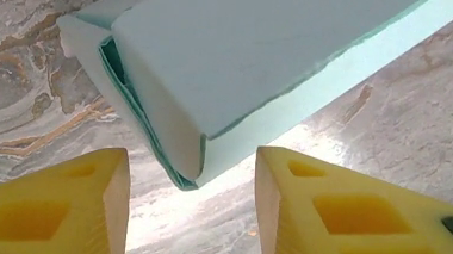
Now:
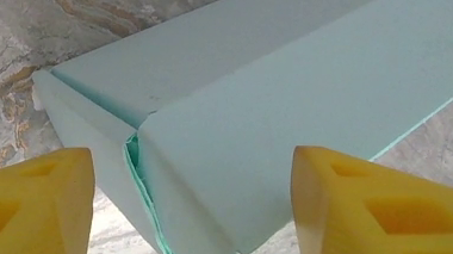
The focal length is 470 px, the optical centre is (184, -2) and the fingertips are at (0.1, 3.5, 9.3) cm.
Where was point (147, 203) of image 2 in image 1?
[136, 111]
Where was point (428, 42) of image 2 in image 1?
out of view
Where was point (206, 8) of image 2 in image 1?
out of view
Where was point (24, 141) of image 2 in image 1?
[59, 89]
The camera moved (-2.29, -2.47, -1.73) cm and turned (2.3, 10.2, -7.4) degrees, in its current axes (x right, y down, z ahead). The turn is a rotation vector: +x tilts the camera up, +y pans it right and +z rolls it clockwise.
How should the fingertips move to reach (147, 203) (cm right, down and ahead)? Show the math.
Match in image 1: (136, 111)
Lens distortion: small
Without the rotation = (136, 111) rotated by (-2.3, -10.2, 7.4) degrees = (32, 123)
Parallax in x = 32 - 147 = -115 px
Pixels from centre = 32 - 184 = -152 px
Depth = (focal length × move right - pixels from centre × move ahead) / parallax = (470 × (-2.29) - (-152) × (-1.73)) / (-115) = (-1076.3 - 262.96) / (-115) = -1339.26 / (-115) = 11.6 cm
Right of the camera = (x - centre x) × depth / focal length = (147 - 184) × 11.6 / 470 = -0.9 cm
Down from the camera = (y - centre y) × depth / focal length = (203 - (-2)) × 11.6 / 470 = 5.1 cm
From the fingertips = (right, down, depth) - fingertips = (-0.9, 5.1, 11.6) - (0.1, 3.5, 9.3) = (-1.0, 1.6, 2.3) cm
Between the fingers? no
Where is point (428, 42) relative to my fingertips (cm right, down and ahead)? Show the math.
Match in image 1: out of view, so can't triangulate
Depth ≈ 14.3 cm
Right of the camera = (x - centre x) × depth / focal length = (428 - 184) × 14.3 / 470 = 7.4 cm
Down from the camera = (y - centre y) × depth / focal length = (42 - (-2)) × 14.3 / 470 = 1.3 cm
From the fingertips = (right, down, depth) - fingertips = (7.4, 1.3, 14.3) - (0.1, 3.5, 9.3) = (7.3, -2.2, 5.0) cm
Between the fingers? no
